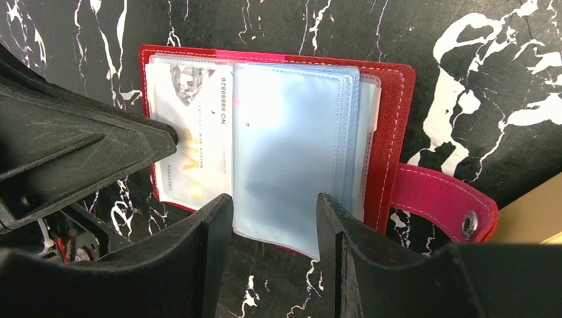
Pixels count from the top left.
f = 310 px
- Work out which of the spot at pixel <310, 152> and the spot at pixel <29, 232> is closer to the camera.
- the spot at pixel <310, 152>
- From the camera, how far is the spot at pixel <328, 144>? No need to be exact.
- around 14 centimeters
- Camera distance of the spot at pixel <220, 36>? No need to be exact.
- around 16 centimeters
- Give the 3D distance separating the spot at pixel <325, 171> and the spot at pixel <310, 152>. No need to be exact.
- around 1 centimeter
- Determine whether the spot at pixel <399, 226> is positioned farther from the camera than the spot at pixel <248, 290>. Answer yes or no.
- no
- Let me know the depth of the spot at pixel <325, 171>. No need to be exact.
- around 14 centimeters
